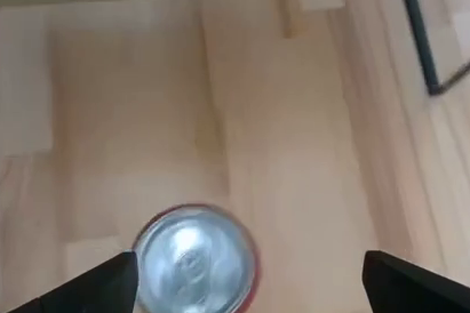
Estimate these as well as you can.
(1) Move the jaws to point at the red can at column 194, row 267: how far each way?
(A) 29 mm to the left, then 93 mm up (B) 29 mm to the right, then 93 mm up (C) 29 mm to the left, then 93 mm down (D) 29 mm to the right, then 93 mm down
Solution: C
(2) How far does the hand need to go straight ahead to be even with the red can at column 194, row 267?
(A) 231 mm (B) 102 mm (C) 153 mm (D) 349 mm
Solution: C
